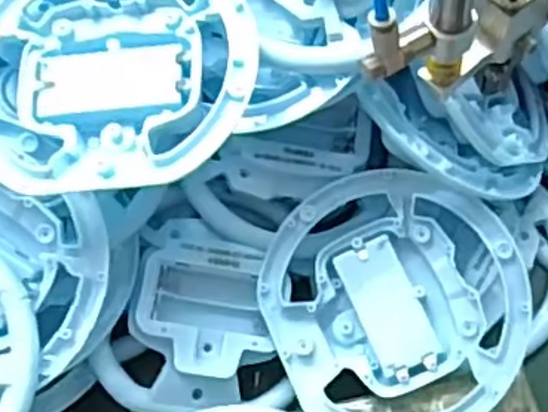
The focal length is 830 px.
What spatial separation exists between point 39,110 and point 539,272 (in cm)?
22.2

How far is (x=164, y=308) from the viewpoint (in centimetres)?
34.1

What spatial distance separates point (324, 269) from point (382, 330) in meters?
0.034

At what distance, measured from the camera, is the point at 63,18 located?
1.031 feet

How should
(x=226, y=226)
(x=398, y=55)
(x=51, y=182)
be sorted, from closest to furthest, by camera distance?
1. (x=398, y=55)
2. (x=51, y=182)
3. (x=226, y=226)

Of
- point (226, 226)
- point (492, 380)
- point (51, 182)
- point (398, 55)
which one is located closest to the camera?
point (398, 55)

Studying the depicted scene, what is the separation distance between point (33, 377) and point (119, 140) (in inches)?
3.43

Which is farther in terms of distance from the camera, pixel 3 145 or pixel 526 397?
pixel 526 397

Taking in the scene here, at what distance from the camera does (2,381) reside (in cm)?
29.7

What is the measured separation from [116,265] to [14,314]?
5.1 cm

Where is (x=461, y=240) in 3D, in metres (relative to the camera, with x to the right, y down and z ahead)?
(0.079, 0.014, 0.350)

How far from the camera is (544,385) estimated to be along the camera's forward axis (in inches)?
13.83

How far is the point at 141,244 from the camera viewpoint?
34.7cm

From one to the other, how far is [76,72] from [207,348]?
118 millimetres

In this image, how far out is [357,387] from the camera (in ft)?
1.082

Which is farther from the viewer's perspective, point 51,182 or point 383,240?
point 383,240

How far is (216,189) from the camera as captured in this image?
355 millimetres

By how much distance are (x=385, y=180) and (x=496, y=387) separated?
0.299ft

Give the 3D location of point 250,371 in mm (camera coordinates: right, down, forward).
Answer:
(-10, 69, 354)

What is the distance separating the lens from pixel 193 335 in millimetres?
333

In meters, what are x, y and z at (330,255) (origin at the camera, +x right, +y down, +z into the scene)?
(0.023, 0.020, 0.342)

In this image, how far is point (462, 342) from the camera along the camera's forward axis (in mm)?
327
